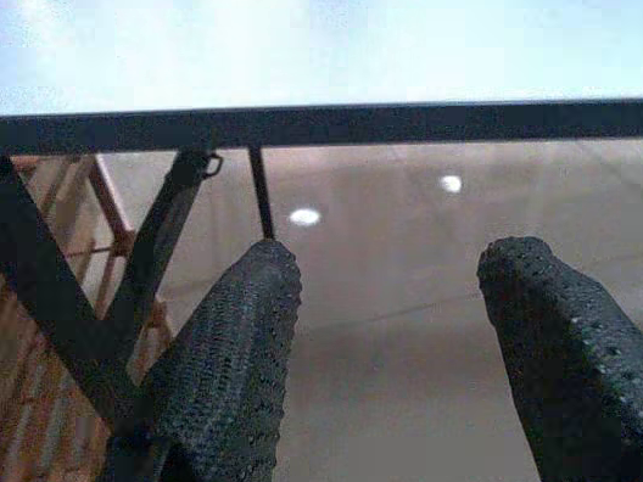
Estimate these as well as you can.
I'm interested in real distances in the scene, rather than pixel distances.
distance the point at 279,60 and the point at 78,185
49.5 cm
Guess how far the point at 560,366 is from the lens.
6.8 cm
Check whether the distance from the camera to the point at 78,185 exceeds 32 cm.
Yes
